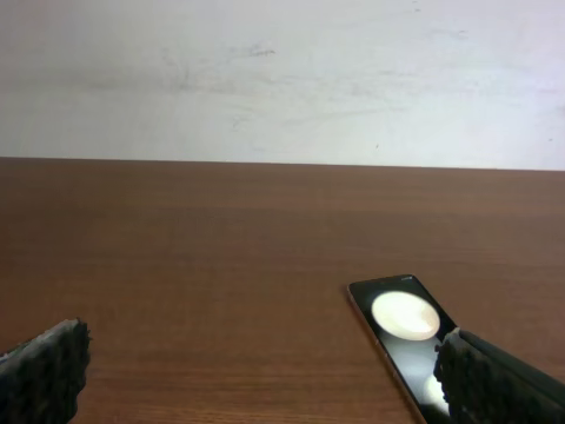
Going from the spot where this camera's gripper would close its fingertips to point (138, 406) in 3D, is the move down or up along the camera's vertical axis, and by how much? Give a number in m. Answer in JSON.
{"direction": "down", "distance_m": 0.097}

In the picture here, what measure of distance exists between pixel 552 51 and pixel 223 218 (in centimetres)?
50.4

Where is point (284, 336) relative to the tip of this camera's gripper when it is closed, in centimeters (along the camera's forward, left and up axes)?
(21.5, -0.5, -6.7)

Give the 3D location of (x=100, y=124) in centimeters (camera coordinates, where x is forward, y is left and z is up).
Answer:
(59.6, 28.9, 13.9)

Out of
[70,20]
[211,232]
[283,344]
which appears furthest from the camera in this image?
[70,20]

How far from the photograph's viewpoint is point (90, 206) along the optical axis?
487 mm

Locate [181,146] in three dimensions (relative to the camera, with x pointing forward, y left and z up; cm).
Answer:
(61.1, 16.2, 10.5)

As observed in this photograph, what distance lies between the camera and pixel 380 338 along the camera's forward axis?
310 mm

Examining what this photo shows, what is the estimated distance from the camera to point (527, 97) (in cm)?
56.3

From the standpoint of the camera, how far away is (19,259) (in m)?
0.388

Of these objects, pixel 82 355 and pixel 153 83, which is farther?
pixel 153 83

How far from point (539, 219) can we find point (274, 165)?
0.368 m

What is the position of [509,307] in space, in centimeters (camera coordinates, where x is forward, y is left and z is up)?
(34.6, -20.3, -8.6)

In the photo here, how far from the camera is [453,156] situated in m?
0.611

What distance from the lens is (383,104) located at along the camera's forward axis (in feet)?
1.880

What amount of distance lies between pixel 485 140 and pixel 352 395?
1.597 ft

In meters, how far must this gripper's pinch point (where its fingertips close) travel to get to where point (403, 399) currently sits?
0.213

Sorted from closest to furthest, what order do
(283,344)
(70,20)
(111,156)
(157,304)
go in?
(283,344) → (157,304) → (70,20) → (111,156)

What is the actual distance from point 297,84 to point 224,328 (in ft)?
1.249

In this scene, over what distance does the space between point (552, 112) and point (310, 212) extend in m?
0.403

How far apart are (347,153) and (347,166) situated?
2.0cm

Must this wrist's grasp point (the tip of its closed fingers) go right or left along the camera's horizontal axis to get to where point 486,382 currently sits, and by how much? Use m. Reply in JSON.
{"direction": "right", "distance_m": 0.047}

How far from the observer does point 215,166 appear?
60.4 centimetres

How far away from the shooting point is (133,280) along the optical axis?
363mm

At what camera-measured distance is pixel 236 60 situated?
0.546 metres

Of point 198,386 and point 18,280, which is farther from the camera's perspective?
point 18,280

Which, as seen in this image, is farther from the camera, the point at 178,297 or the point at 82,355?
the point at 178,297
